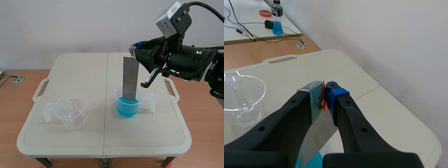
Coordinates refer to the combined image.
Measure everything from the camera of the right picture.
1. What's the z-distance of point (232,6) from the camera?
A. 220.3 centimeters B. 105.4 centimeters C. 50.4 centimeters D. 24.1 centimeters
B.
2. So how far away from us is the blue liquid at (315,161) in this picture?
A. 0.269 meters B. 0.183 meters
A.
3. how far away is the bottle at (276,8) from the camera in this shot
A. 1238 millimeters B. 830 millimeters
B.
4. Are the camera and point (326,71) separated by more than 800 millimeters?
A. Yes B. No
B.
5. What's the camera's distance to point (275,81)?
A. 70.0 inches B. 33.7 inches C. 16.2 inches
C.
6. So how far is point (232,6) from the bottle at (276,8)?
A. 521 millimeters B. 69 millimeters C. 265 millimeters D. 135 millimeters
A.
